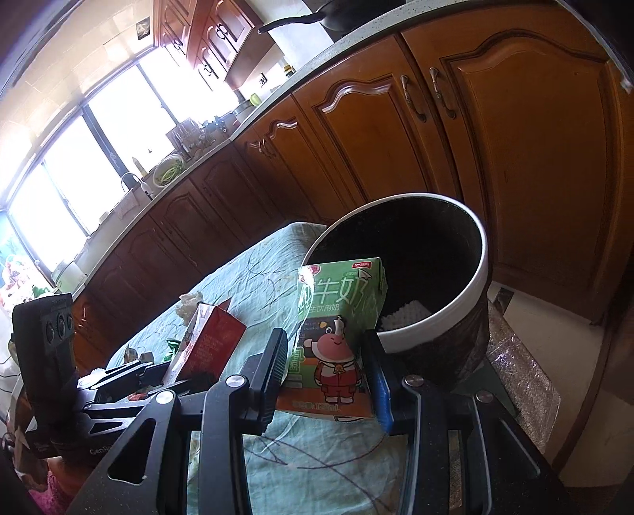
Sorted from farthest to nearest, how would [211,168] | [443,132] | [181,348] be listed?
[211,168], [443,132], [181,348]

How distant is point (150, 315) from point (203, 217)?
2.600ft

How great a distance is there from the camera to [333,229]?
31.1 centimetres

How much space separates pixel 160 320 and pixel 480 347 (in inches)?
25.88

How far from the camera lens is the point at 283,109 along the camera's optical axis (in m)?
0.738

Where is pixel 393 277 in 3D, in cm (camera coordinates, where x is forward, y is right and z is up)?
(35.0, 10.5, -0.8)

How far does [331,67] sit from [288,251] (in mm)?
488

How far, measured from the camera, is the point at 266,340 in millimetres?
271

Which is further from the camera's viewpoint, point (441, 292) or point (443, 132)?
point (443, 132)

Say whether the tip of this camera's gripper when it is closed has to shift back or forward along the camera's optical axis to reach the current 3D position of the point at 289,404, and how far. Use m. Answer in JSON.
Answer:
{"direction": "back", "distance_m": 0.035}

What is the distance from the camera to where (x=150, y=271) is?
4.348 feet

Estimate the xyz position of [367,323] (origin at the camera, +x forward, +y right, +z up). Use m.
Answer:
(0.115, 0.022, -0.025)

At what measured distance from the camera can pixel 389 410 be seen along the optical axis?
0.229 feet

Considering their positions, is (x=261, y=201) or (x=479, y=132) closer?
(x=479, y=132)

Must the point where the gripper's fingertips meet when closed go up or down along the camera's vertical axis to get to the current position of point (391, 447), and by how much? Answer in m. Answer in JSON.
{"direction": "down", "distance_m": 0.101}

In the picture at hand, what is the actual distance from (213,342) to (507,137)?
535 mm

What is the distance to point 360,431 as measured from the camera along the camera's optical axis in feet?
0.534

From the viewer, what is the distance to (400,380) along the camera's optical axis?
0.260 feet

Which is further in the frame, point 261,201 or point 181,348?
point 261,201

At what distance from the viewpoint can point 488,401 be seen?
61mm

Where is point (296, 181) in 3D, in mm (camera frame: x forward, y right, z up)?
(1147, -128, 449)

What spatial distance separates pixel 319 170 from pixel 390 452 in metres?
0.941

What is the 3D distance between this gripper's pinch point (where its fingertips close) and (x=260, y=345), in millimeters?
165

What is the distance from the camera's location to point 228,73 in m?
1.220

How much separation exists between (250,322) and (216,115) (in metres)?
1.923

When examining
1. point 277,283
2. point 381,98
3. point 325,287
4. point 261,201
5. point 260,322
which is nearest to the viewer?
point 325,287

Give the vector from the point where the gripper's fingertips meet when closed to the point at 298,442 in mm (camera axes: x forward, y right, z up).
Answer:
(33, -20, -101)
